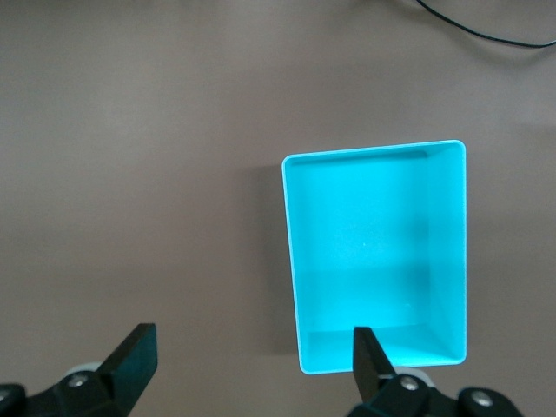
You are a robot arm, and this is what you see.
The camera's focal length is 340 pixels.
direct distance the spot at pixel (109, 307)–the spot at pixel (366, 386) (millimetres)	588
more distant: the spot at pixel (366, 386) or the spot at pixel (173, 88)	spot at pixel (173, 88)
viewer distance to the spot at pixel (109, 307) (millimetres)	596
3D dist the spot at pixel (85, 274) to the spot at pixel (505, 111) (millimetres)	748
camera range to the spot at pixel (386, 132) (millimetres)	533
